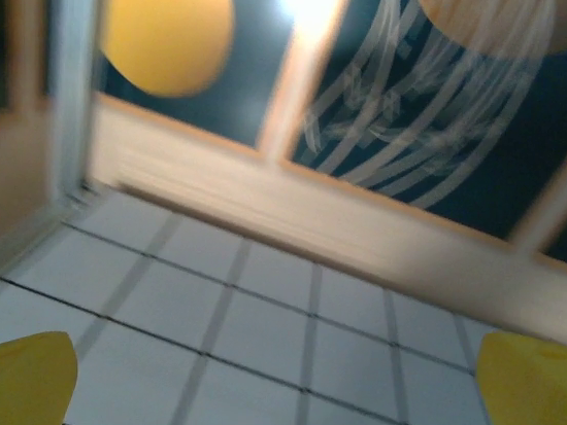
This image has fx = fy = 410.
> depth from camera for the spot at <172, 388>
Approximately 13.4 inches.
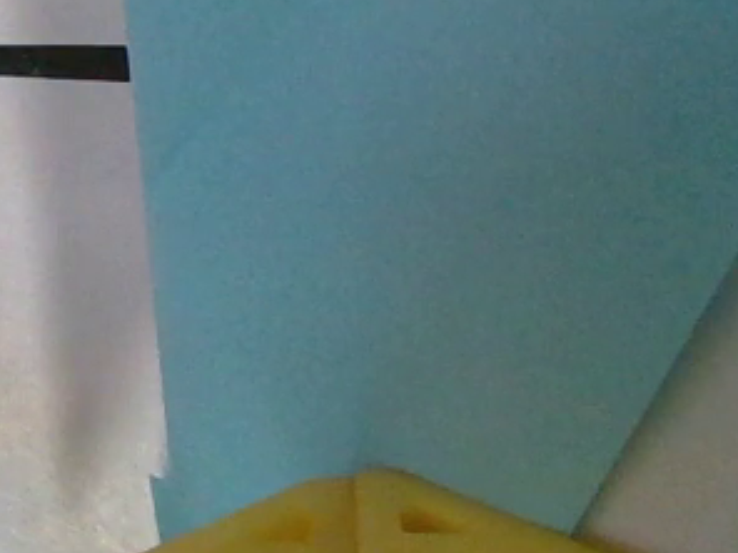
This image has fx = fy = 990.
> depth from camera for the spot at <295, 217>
Approximately 3.6 inches.
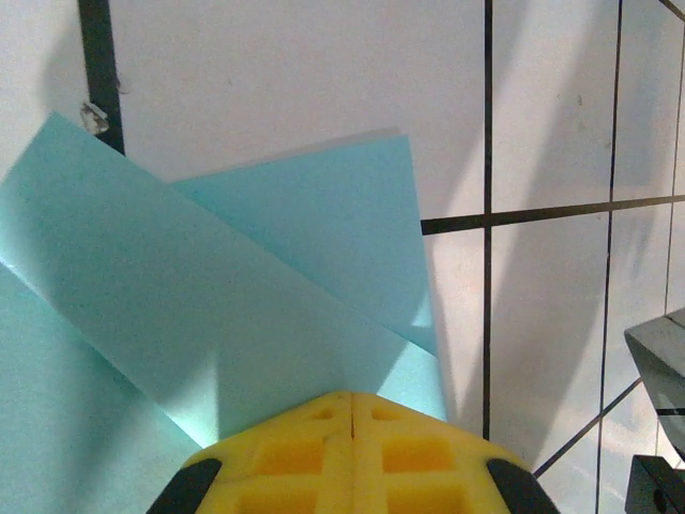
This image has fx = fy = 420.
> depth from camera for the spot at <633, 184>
Approximately 8.1 inches.
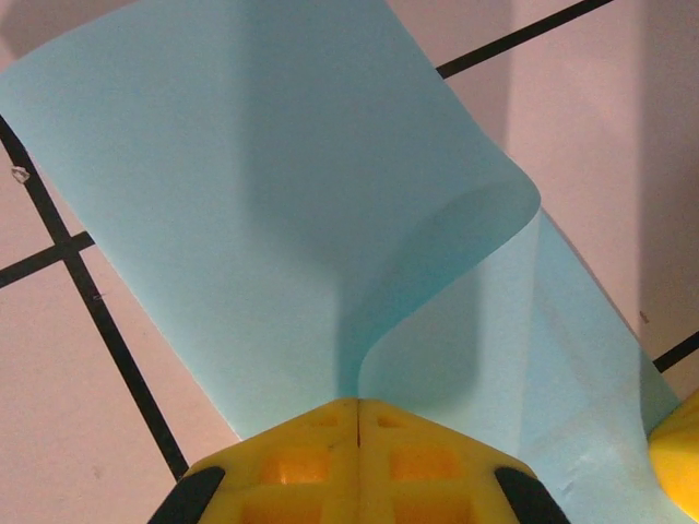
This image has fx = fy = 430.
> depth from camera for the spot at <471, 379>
Approximately 4.3 inches.
